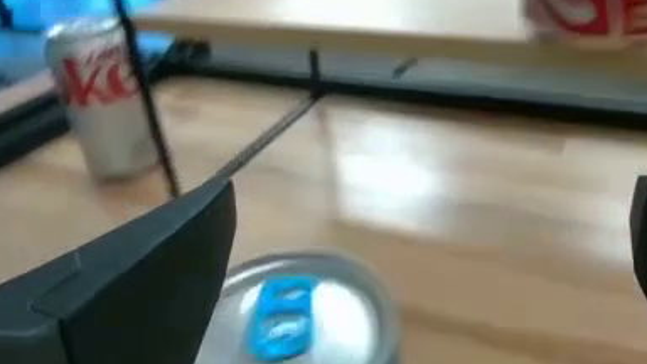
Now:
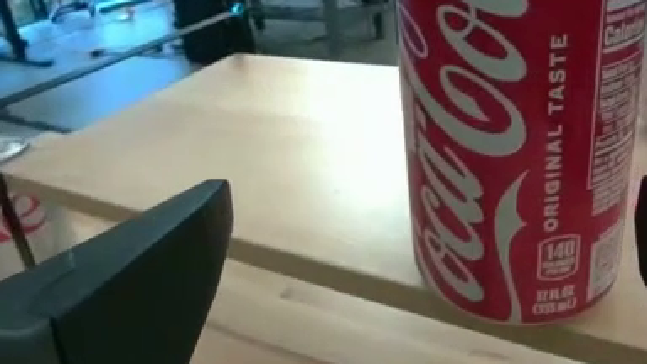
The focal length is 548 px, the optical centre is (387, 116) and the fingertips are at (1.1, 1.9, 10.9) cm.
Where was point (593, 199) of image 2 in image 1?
out of view
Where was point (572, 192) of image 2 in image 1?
out of view
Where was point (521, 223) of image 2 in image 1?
out of view
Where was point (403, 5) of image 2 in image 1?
out of view
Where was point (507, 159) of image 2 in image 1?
out of view
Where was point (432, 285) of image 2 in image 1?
[542, 28]
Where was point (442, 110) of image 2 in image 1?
out of view
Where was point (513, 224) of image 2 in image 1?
out of view
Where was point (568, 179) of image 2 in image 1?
out of view
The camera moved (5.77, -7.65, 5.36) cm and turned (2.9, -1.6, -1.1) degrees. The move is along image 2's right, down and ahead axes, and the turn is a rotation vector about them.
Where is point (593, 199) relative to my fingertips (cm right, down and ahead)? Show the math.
Match in image 1: out of view, so can't triangulate
Depth ≈ 14.1 cm
Right of the camera = (x − centre x) × depth ÷ focal length = (593 − 387) × 14.1 ÷ 548 = 5.3 cm
Down from the camera = (y − centre y) × depth ÷ focal length = (199 − 116) × 14.1 ÷ 548 = 2.1 cm
From the fingertips = (right, down, depth) − fingertips = (5.3, 2.1, 14.1) − (1.1, 1.9, 10.9) = (4.2, 0.2, 3.2) cm
Between the fingers? no
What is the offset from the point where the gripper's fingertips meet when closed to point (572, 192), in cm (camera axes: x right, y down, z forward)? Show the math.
Match in image 1: out of view, so can't triangulate
Depth ≈ 13.7 cm
Right of the camera = (x − centre x) × depth ÷ focal length = (572 − 387) × 13.7 ÷ 548 = 4.6 cm
Down from the camera = (y − centre y) × depth ÷ focal length = (192 − 116) × 13.7 ÷ 548 = 1.9 cm
From the fingertips = (right, down, depth) − fingertips = (4.6, 1.9, 13.7) − (1.1, 1.9, 10.9) = (3.5, 0.0, 2.8) cm
Between the fingers? no
